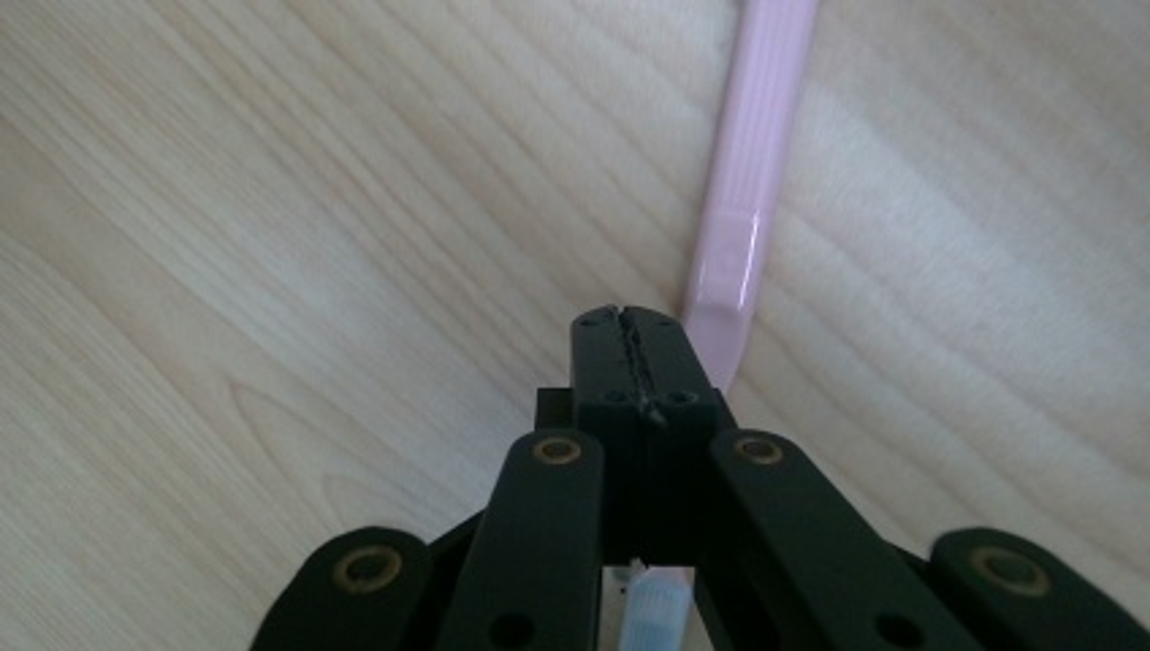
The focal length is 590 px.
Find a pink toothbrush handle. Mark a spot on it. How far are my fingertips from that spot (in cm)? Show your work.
Where the fingertips would meet: at (620, 359), depth ≈ 11.2 cm
Pink toothbrush handle: at (728, 288), depth ≈ 11.3 cm
Forward = object depth − fingertip depth = 11.3 − 11.2 = 0.1 cm
Right of the fingertips ≈ 2.1 cm
Down from the fingertips ≈ -1.3 cm
Total distance = √(forward² + right² + down²) = √(0.1² + 2.1² + (-1.3)²) = 2.5 cm
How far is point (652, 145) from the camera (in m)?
0.112
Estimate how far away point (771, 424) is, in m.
0.116
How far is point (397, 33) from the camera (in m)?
0.118
